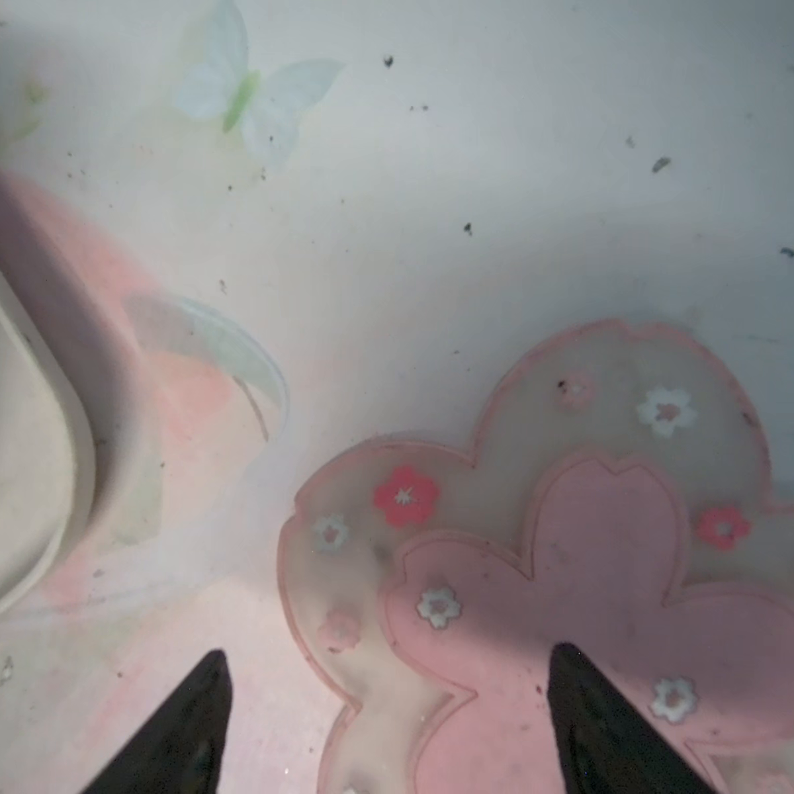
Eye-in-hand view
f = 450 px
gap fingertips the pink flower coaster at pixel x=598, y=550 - 6.0 cm
